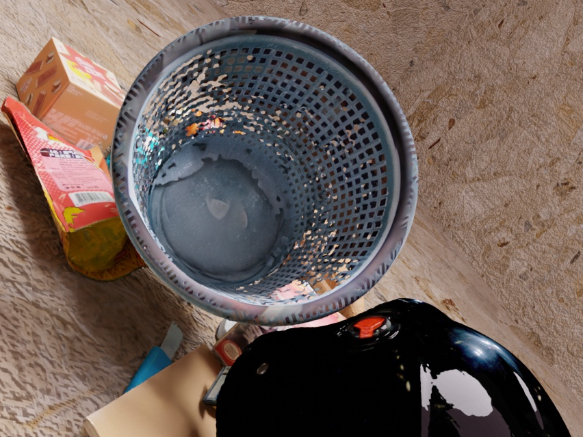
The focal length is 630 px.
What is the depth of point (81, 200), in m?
0.59
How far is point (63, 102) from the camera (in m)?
0.69
